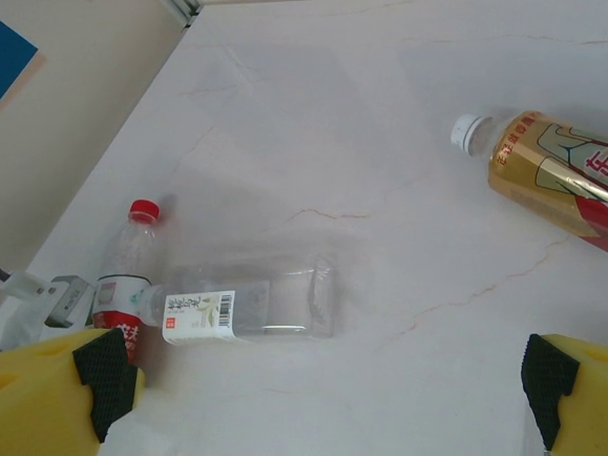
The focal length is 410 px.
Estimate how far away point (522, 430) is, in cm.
25.9
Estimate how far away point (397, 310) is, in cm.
32.9
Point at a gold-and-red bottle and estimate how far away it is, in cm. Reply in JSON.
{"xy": [588, 182], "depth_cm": 24.6}
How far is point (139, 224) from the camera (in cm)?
47.8
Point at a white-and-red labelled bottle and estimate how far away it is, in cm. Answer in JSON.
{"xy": [130, 261], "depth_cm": 43.6}
